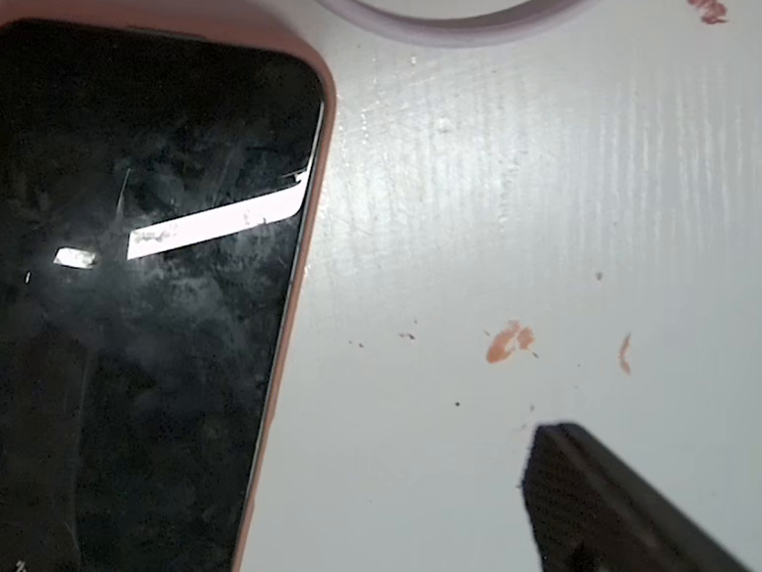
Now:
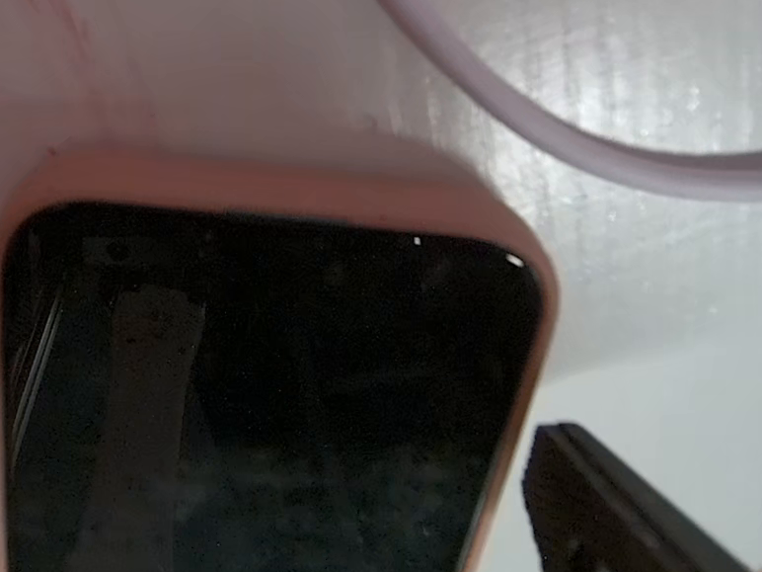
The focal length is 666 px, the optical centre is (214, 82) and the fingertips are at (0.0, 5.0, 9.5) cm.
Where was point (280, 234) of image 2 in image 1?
[161, 46]
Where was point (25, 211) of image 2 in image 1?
out of view
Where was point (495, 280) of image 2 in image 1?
[298, 83]
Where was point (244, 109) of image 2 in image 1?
out of view
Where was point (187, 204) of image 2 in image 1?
[101, 24]
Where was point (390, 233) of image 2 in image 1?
[233, 47]
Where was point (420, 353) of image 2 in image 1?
[251, 136]
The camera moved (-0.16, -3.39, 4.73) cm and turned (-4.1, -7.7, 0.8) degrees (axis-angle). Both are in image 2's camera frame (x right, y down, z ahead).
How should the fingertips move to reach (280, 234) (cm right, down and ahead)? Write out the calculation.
In image 1: (161, 46)
Lens distortion: small
With the camera's turn undone = (161, 46) rotated by (4.1, 7.7, -0.8) degrees = (250, -2)
Parallax in y = -2 − 234 = -236 px
Pixels from centre = -2 − 82 = -84 px
Depth = (focal length × move down − pixels from centre × move ahead) ÷ parallax = (666 × (-3.39) − (-84) × 4.73) ÷ (-236) = (-2257.74 − (-397.32)) ÷ (-236) = -1860.42 ÷ (-236) = 7.9 cm
Right of the camera = (x − centre x) × depth ÷ focal length = (280 − 214) × 7.9 ÷ 666 = 0.8 cm
Down from the camera = (y − centre y) × depth ÷ focal length = (234 − 82) × 7.9 ÷ 666 = 1.8 cm
From the fingertips = (right, down, depth) − fingertips = (0.8, 1.8, 7.9) − (0.0, 5.0, 9.5) = (0.8, -3.2, -1.6) cm
Is that point where the fingertips would close? no
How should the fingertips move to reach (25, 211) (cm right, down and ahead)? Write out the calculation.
In image 1: out of view, so can't triangulate
Depth ≈ 8.4 cm
Right of the camera = (x − centre x) × depth ÷ focal length = (25 − 214) × 8.4 ÷ 666 = -2.4 cm
Down from the camera = (y − centre y) × depth ÷ focal length = (211 − 82) × 8.4 ÷ 666 = 1.6 cm
From the fingertips = (right, down, depth) − fingertips = (-2.4, 1.6, 8.4) − (0.0, 5.0, 9.5) = (-2.4, -3.4, -1.1) cm
Is that point where the fingertips would close? no
